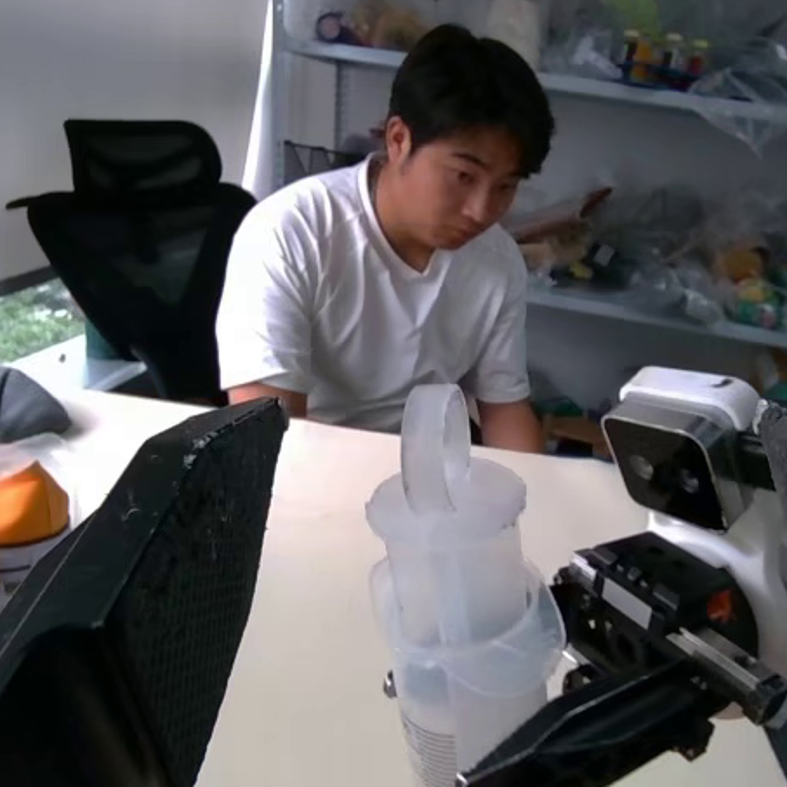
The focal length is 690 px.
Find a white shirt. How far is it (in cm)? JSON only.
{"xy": [327, 318], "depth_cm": 92.4}
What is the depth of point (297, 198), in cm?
89.6
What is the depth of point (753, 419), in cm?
21.0
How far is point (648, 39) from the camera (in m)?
1.43
